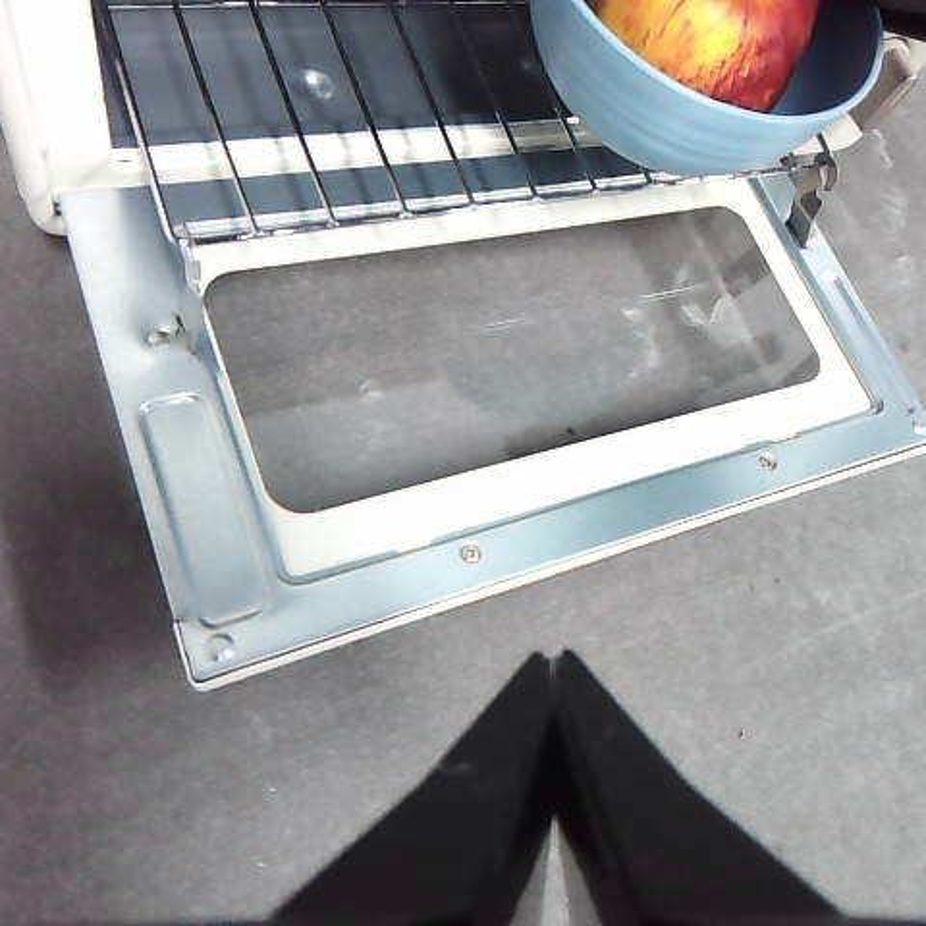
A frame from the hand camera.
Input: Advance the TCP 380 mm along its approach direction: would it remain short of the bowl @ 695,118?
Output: No.
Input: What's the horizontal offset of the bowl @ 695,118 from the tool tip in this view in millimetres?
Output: Right: 41 mm.
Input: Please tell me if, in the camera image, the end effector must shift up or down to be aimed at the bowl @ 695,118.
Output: Up.
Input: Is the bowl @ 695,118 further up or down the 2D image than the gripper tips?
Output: Up.
